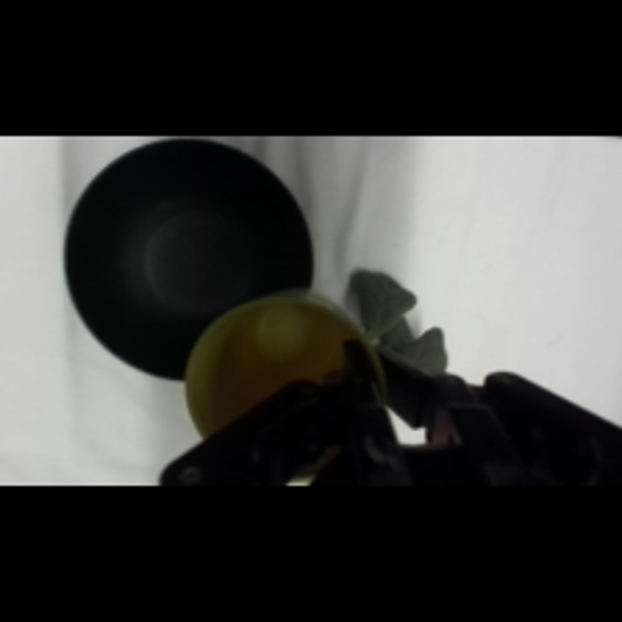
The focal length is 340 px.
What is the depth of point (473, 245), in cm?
37.9
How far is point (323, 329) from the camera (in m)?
0.193
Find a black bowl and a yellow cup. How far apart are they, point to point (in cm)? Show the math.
Black bowl: at (173, 237), depth: about 29.2 cm
Yellow cup: at (259, 348), depth: about 19.0 cm
Difference in the image plane: about 12.6 cm
Depth difference = 29.2 - 19.0 = 10.2 cm
Distance = sqrt(difference in the image plane^2 + depth difference^2) = sqrt(12.6^2 + 10.2^2) = 16.2 cm
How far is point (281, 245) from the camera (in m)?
0.291
